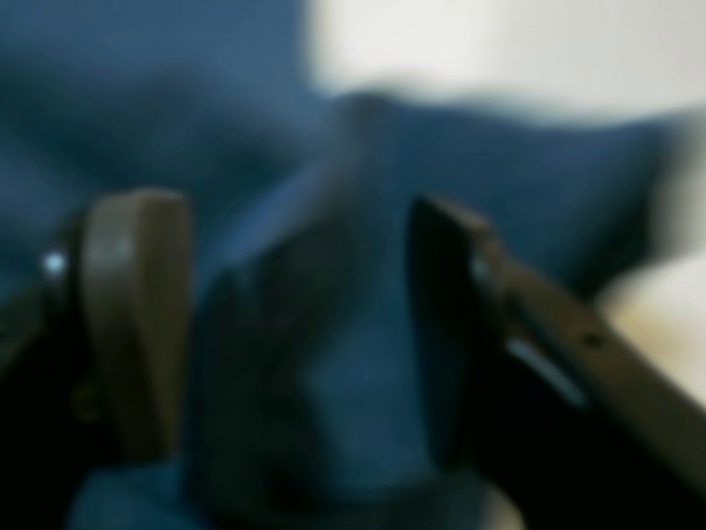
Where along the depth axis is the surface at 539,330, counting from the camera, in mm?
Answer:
82 mm
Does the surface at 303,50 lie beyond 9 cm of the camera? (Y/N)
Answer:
Y
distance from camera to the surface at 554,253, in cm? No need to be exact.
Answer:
13 cm
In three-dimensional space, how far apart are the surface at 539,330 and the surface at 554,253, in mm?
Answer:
57 mm
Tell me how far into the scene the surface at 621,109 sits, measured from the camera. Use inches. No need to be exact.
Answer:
7 in
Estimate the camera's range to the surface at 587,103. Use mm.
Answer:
171 mm
